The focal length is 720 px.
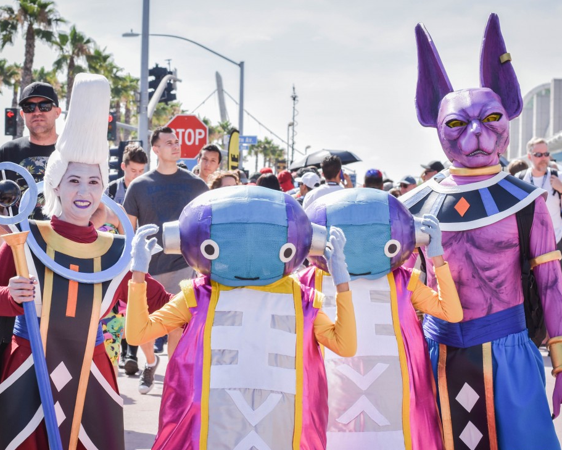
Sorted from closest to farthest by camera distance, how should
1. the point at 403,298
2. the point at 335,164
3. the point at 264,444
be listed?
the point at 264,444, the point at 403,298, the point at 335,164

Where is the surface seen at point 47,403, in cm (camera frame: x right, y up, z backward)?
(-88, -67, -272)

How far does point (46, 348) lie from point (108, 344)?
100 cm

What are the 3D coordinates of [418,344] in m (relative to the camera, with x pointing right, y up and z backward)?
(0.58, -0.50, -3.04)

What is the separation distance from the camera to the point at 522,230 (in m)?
3.11

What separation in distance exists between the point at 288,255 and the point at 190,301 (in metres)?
0.42

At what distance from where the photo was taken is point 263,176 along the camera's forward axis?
23.5 feet

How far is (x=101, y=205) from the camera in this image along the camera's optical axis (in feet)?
12.2

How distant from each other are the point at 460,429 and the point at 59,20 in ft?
85.4

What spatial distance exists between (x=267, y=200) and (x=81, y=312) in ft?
2.94

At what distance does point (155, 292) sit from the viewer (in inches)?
119

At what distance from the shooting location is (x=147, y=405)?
5.47 meters

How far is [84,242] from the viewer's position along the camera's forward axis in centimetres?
302

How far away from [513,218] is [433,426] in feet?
3.10

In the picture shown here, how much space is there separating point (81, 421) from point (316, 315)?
40.7 inches

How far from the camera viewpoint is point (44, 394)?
2.72 meters

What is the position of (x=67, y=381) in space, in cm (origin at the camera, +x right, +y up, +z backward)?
(-85, -62, -285)

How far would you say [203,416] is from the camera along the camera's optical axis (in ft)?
8.48

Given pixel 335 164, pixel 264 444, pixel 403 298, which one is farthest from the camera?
pixel 335 164

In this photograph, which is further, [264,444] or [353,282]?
[353,282]

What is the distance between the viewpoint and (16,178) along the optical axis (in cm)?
396

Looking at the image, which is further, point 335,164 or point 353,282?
point 335,164
